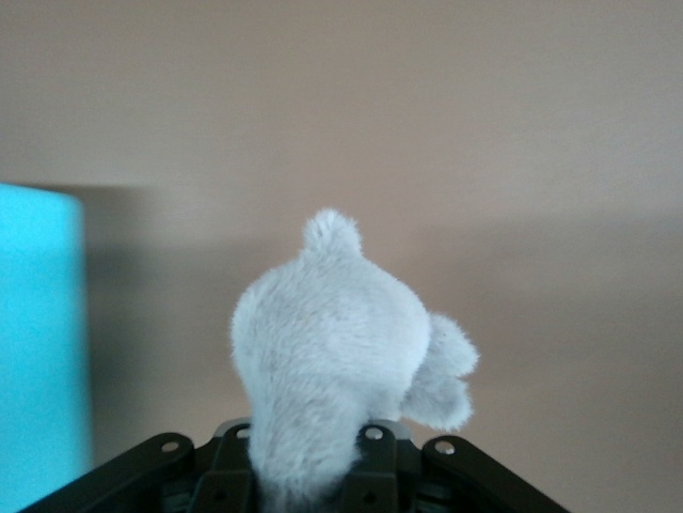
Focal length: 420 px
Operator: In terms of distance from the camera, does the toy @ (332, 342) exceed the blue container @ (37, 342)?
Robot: no
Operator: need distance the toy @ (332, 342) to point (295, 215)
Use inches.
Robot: 8 in
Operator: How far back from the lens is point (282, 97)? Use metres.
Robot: 0.31 m
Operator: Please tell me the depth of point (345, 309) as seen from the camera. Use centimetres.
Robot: 13 cm
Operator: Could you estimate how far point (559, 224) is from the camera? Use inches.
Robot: 12 in
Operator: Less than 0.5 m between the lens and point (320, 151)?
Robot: yes
